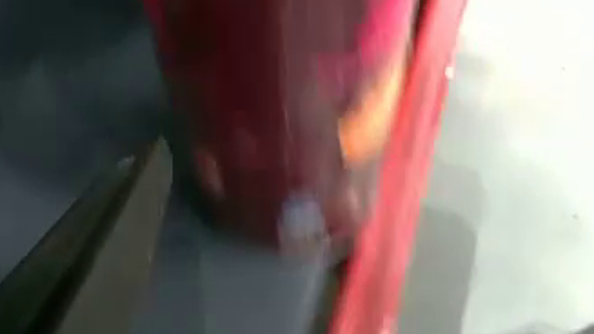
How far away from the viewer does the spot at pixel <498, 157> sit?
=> About 1.32 m
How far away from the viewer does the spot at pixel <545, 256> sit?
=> About 1.22 m
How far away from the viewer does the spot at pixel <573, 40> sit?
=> About 1.51 m
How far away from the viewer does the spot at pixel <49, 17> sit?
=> About 0.27 m
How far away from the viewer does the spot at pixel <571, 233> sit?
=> About 1.25 m
